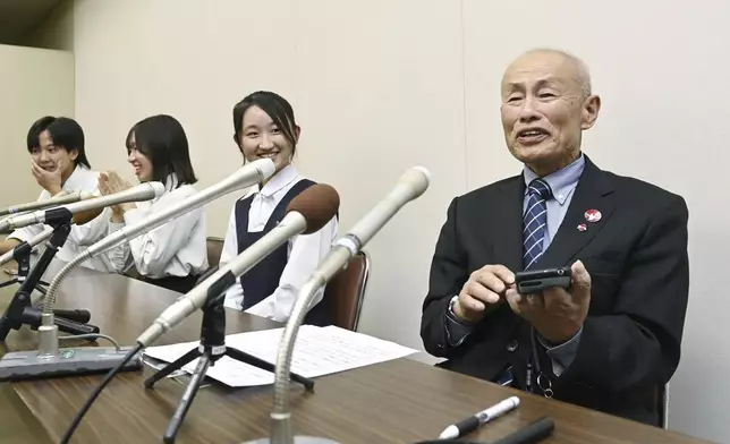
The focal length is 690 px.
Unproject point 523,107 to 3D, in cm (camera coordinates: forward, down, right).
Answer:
(130, -22, 30)

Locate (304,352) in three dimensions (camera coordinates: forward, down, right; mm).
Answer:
(1062, 203, -94)

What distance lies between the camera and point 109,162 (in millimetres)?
4613

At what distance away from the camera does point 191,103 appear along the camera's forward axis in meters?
3.46

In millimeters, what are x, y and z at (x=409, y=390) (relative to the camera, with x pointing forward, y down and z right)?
(878, 216, 57)

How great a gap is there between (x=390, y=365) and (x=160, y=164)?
1.74 meters

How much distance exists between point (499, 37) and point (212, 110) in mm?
1778

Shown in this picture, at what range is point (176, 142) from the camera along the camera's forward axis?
8.29 ft

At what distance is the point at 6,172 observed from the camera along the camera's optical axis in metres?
4.95

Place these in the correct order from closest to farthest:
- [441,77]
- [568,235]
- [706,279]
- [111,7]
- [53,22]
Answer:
[568,235] < [706,279] < [441,77] < [111,7] < [53,22]

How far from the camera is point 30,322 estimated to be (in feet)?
3.58

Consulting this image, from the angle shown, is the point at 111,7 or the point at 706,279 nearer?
the point at 706,279

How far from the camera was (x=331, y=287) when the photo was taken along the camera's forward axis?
5.48 ft

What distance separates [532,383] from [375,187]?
1.24 m

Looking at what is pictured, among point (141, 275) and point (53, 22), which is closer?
point (141, 275)

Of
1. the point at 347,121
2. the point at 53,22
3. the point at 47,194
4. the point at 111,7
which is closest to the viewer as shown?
the point at 347,121

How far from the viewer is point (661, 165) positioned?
1488 millimetres

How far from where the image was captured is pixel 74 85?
17.2ft

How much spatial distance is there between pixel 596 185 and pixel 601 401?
1.29 feet

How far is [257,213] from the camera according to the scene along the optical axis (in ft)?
6.55

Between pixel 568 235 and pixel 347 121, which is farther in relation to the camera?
pixel 347 121

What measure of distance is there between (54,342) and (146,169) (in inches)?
61.0

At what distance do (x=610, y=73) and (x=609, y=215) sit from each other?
51 cm
